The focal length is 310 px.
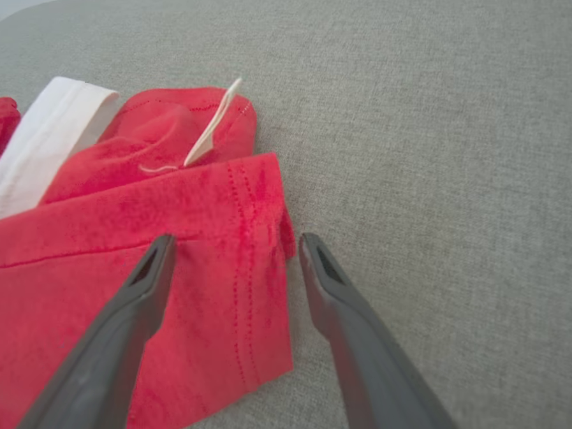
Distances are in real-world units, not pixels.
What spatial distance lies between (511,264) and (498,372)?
38 millimetres

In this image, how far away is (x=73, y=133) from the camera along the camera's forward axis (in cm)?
13.1

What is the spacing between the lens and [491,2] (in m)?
0.191

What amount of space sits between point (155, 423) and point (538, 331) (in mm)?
135

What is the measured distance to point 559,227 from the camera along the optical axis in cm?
12.4

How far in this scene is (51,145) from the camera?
127mm

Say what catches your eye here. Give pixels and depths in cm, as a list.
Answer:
- white label (213, 127): 13.5 cm

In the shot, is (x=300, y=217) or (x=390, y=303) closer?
(x=390, y=303)

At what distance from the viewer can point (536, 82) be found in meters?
0.155

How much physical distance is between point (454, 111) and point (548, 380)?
0.111 m

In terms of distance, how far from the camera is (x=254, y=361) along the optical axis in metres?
0.111

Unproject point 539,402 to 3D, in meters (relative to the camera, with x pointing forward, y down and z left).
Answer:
(0.104, 0.058, -0.078)

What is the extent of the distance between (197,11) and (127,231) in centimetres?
22.0

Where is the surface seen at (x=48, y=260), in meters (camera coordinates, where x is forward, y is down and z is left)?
(0.103, 0.017, 0.086)

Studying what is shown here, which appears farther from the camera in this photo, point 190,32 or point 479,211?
point 190,32

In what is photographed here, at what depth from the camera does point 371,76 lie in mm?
173

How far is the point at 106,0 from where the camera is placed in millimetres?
306

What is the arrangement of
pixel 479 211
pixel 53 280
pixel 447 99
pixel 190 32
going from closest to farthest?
1. pixel 53 280
2. pixel 479 211
3. pixel 447 99
4. pixel 190 32
